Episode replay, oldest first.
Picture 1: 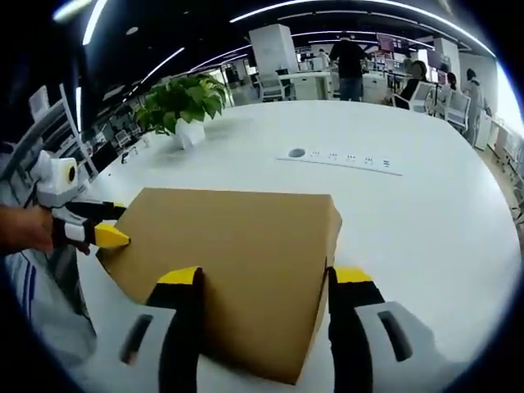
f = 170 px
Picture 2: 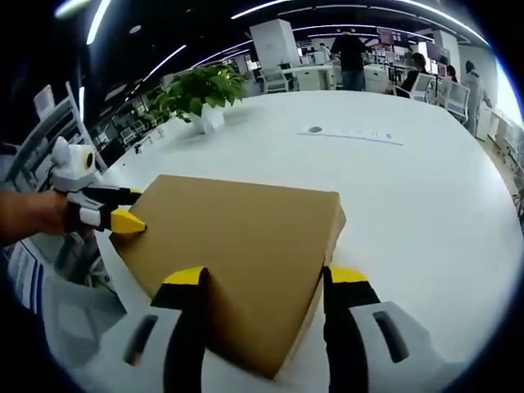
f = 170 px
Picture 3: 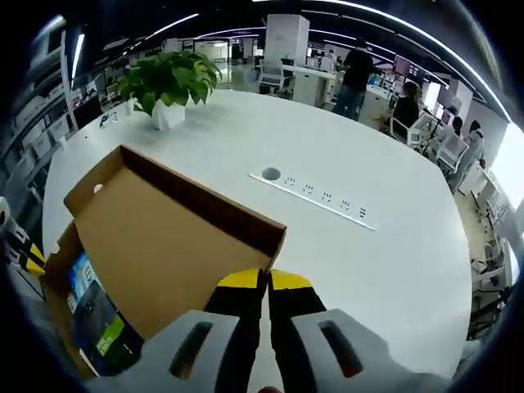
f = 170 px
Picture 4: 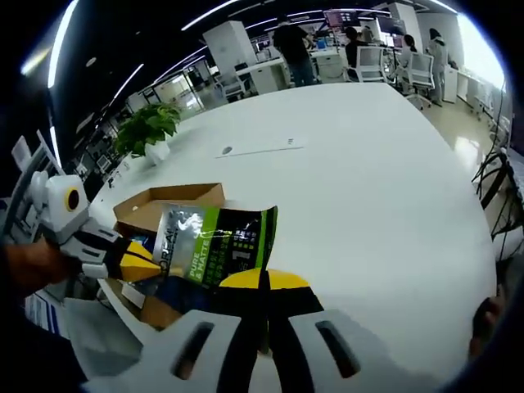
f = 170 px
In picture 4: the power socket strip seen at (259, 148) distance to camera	48.9 centimeters
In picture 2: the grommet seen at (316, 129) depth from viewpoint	45.1 centimeters
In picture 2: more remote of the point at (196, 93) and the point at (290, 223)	The point at (196, 93)
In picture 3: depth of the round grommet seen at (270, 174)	37.6 centimeters
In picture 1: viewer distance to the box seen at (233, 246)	12.7 centimeters
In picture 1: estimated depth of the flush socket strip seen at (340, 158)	35.0 centimeters
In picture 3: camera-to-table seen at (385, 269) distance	22.2 centimeters
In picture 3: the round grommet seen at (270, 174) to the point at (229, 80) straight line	514.6 centimeters
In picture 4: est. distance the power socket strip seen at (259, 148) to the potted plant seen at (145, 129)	53.4 centimeters
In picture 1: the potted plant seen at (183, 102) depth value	48.4 centimeters
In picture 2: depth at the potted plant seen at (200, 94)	53.7 centimeters
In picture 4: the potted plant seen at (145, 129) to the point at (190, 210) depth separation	42.1 centimeters
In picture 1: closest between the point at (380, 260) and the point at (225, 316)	The point at (225, 316)
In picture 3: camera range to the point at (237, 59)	437.6 centimeters
